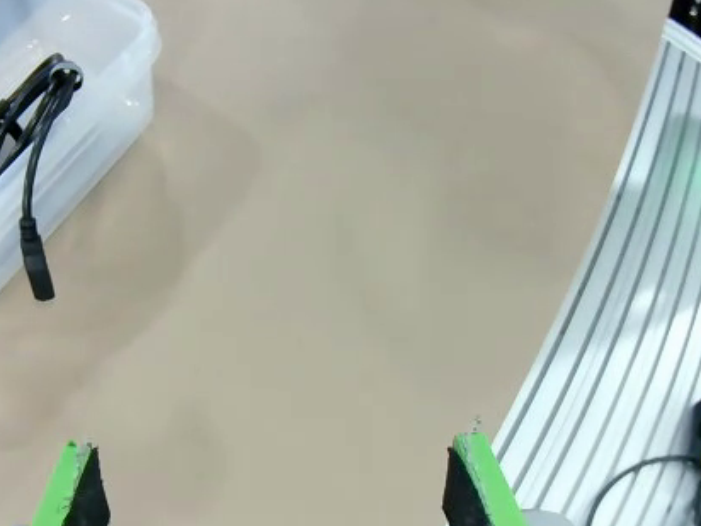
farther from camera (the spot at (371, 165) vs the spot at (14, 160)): The spot at (371, 165).
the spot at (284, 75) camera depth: 0.555 metres.
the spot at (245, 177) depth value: 0.506 metres.
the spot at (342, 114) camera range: 0.543 metres.
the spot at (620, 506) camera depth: 0.573 metres.
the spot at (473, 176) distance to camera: 0.533 metres.
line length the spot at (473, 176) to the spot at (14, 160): 0.371 metres.
